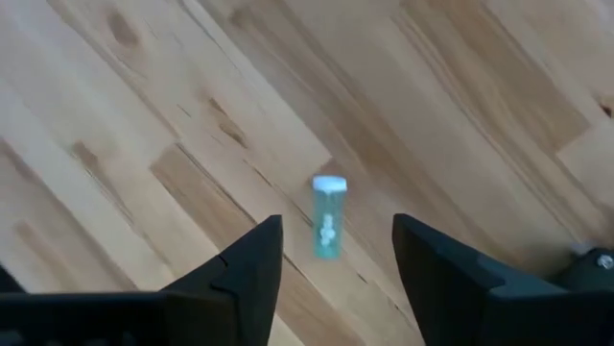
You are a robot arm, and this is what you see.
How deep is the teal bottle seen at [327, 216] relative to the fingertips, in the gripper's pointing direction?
Approximately 14.4 cm.
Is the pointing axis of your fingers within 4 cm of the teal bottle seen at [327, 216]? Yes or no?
No
